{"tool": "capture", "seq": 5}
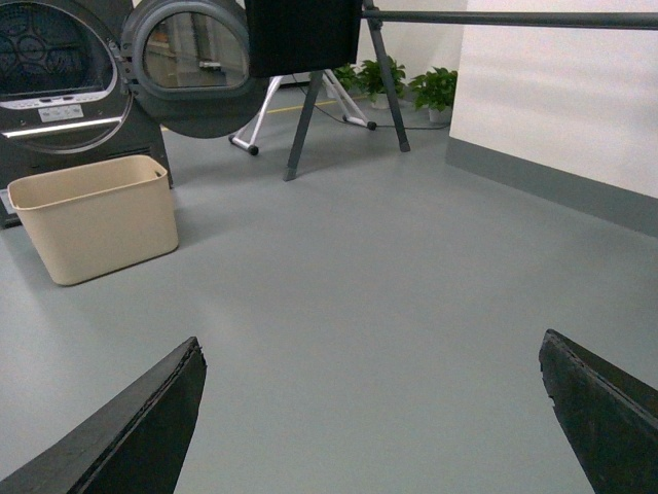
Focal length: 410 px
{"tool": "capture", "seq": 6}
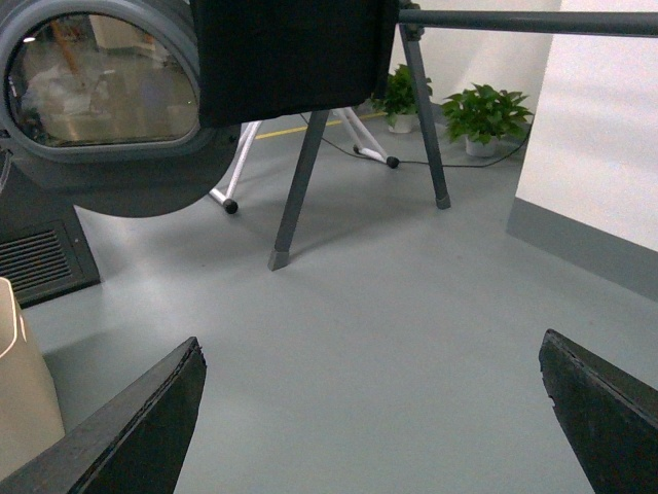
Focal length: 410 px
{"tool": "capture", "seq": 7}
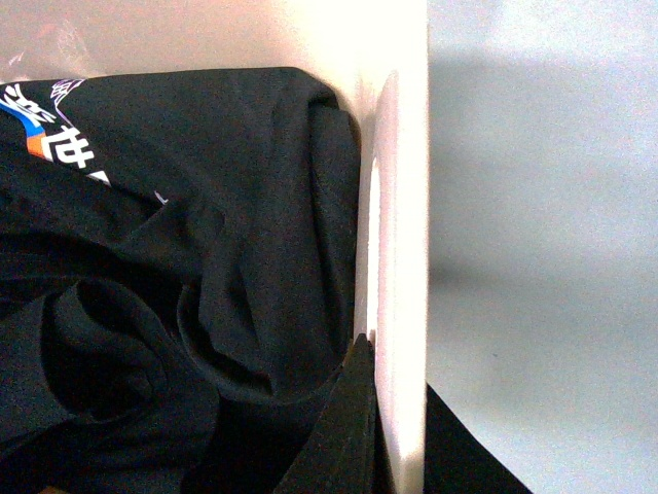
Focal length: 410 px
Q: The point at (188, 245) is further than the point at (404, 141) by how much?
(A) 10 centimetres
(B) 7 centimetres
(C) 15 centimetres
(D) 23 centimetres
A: C
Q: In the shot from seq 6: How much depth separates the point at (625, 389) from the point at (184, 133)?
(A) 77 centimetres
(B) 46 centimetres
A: A
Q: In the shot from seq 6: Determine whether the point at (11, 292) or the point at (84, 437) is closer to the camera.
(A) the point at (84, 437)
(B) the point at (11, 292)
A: A
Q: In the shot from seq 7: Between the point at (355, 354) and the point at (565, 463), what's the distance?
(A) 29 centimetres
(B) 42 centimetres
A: A
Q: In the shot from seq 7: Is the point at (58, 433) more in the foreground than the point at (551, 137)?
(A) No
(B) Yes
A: B
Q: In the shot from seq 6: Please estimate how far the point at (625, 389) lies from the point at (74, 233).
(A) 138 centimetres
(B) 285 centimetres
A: A
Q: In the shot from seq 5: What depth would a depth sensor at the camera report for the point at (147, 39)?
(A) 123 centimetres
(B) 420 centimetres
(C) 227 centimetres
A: A
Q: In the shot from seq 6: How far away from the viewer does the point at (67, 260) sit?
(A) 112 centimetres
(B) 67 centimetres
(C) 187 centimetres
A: A
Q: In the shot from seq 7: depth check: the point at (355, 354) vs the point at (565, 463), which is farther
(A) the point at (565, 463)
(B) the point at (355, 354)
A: A
